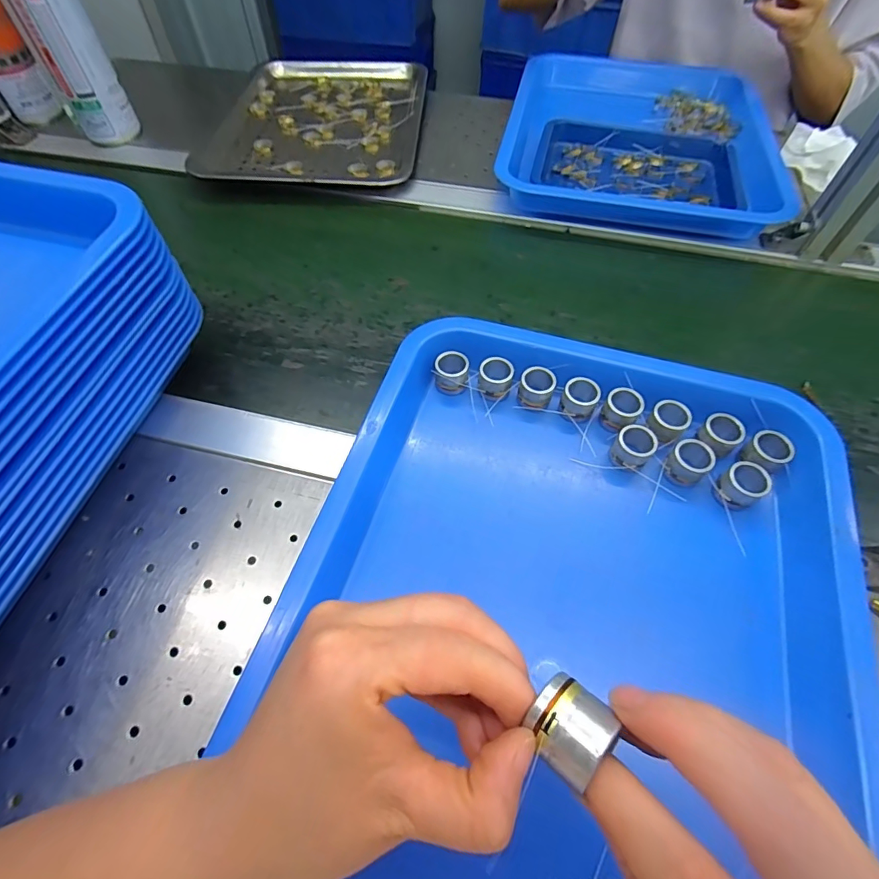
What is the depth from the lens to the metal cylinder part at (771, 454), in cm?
31.0
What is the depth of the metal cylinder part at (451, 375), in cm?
34.8
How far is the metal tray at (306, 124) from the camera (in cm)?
59.4
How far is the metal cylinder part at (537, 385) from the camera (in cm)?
34.2
